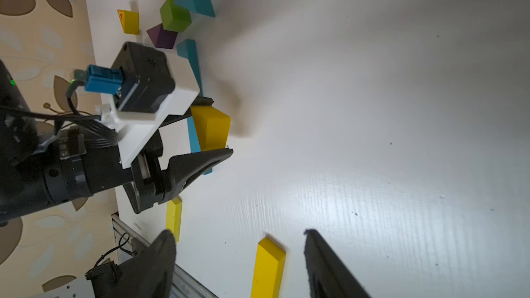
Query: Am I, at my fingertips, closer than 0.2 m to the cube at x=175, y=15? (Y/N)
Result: N
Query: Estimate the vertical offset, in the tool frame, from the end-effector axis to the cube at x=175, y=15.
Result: 0.072 m up
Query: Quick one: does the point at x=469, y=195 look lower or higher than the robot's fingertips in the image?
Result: higher
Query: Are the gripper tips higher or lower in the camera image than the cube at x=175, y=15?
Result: lower
